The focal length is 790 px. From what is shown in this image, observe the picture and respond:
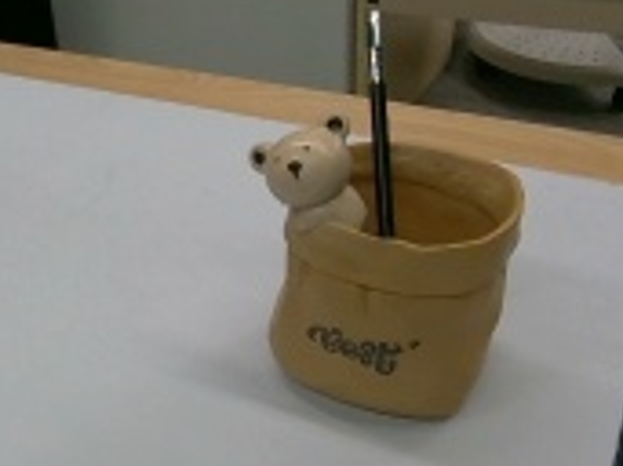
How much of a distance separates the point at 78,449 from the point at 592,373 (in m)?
0.193

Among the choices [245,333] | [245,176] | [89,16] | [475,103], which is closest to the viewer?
[245,333]

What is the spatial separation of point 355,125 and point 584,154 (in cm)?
13.6

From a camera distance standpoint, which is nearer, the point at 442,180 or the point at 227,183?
the point at 442,180

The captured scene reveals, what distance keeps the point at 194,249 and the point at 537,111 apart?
5.397 ft

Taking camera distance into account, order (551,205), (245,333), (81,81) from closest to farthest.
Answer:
(245,333), (551,205), (81,81)

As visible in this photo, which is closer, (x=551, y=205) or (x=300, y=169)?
(x=300, y=169)

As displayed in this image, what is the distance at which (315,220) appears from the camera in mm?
258

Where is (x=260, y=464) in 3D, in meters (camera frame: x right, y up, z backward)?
(-0.018, -0.080, -0.271)

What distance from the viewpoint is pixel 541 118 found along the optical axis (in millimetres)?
1882

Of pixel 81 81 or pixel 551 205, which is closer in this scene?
pixel 551 205

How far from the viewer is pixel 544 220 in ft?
1.320

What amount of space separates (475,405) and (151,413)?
0.119 metres

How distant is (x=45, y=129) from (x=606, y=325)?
351mm

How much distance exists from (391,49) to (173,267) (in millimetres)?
1429

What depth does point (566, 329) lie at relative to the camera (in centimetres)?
33.4

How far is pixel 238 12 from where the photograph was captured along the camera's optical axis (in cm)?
165.4

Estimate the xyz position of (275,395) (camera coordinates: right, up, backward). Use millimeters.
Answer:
(-14, -62, -300)

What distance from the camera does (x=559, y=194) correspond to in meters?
0.421

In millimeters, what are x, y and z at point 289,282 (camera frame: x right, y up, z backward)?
(-9, -18, -284)

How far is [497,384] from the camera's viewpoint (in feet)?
1.004

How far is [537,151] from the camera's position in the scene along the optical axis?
50.4cm

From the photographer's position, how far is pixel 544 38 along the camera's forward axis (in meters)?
1.976
